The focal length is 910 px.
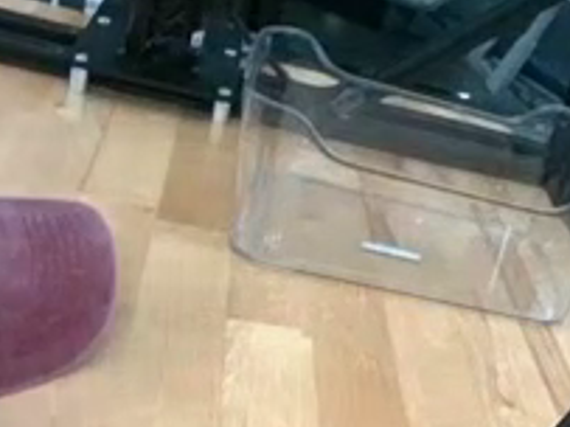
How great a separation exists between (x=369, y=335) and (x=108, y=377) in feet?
0.510

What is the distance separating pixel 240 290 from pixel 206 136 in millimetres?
225

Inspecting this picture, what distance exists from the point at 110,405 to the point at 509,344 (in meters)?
0.256

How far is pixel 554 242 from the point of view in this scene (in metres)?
0.587

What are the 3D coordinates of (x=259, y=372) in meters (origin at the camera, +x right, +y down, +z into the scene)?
(-0.011, 0.084, 0.494)

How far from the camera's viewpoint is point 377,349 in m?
0.537

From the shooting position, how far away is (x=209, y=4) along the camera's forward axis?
0.786 metres

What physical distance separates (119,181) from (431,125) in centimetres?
21.2

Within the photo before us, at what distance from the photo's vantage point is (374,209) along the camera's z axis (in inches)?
22.72

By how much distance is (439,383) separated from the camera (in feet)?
1.700

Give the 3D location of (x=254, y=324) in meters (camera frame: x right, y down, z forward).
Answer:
(-0.015, 0.063, 0.535)

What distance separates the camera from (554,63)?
2.854 ft

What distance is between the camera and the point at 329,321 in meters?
0.552

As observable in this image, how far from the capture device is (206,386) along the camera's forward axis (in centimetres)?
47.6

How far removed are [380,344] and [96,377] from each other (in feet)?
0.535

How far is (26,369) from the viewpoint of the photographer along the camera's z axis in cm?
44.7

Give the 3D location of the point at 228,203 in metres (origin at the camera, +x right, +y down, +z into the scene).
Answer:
(-0.035, -0.006, 0.665)

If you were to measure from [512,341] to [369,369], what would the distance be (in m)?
0.116
